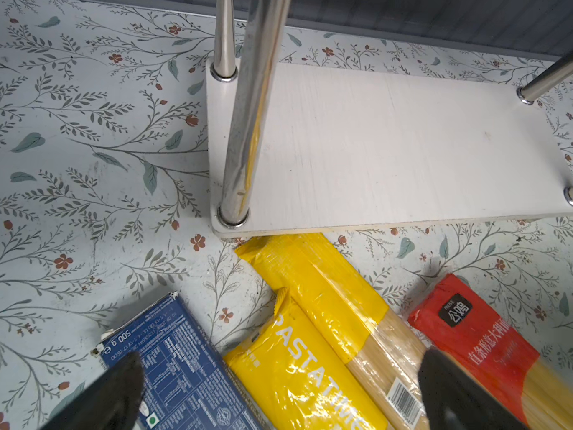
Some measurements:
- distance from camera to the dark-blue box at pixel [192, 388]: 24.3 centimeters
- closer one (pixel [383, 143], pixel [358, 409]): pixel [358, 409]
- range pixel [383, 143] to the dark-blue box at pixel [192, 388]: 30.8 centimeters
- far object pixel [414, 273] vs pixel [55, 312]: pixel [414, 273]
